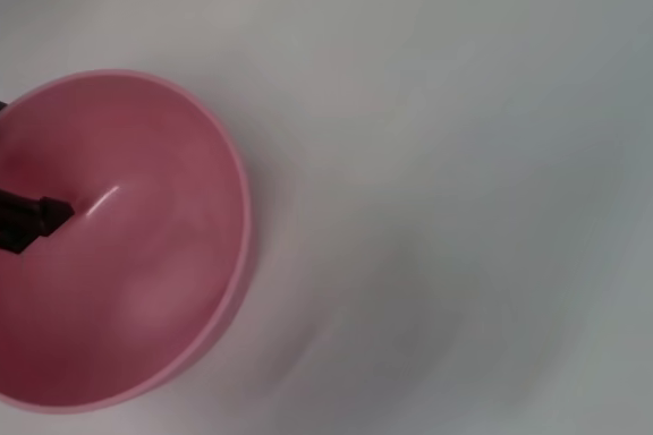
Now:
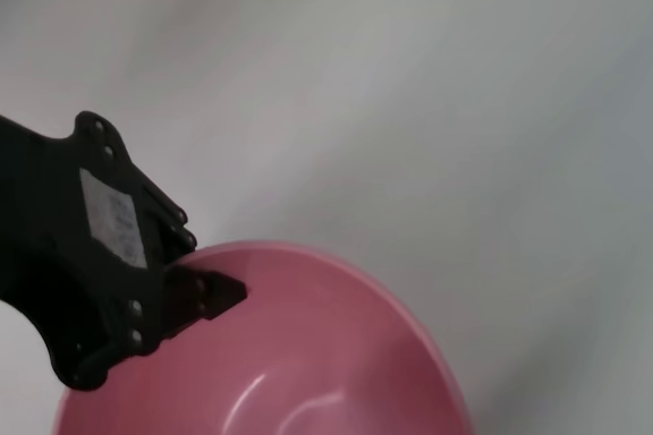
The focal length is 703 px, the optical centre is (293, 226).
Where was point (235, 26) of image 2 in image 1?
out of view
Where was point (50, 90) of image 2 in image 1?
out of view
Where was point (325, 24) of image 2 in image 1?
out of view
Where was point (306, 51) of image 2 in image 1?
out of view
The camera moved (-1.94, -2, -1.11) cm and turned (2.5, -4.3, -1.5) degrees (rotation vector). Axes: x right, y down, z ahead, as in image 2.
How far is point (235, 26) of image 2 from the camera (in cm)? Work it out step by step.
Same point in image 1: out of view, so can't triangulate
Estimated depth: about 15.7 cm
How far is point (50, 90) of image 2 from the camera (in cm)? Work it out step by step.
Same point in image 1: out of view, so can't triangulate
Estimated depth: about 16.6 cm
